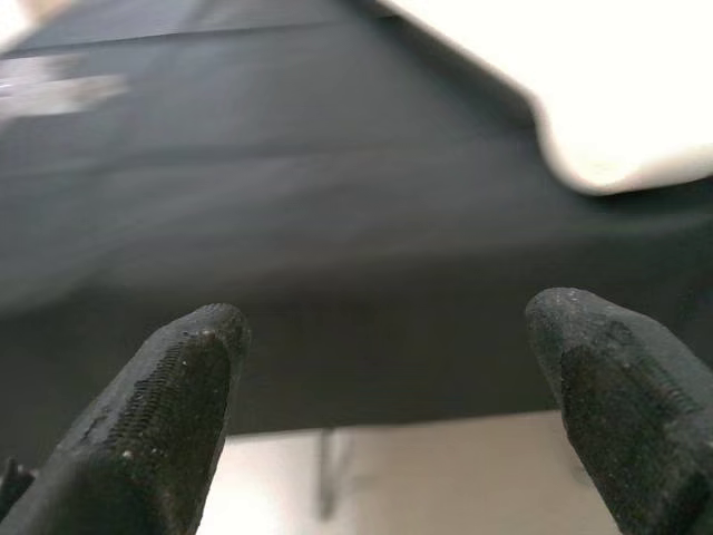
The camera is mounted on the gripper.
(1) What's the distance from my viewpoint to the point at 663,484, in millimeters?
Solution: 61
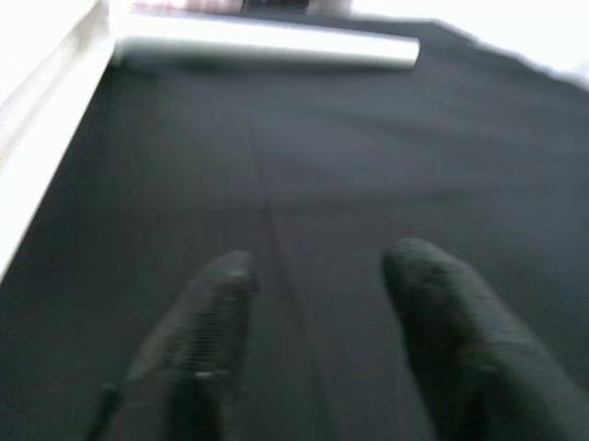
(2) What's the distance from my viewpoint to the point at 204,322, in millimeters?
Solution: 67
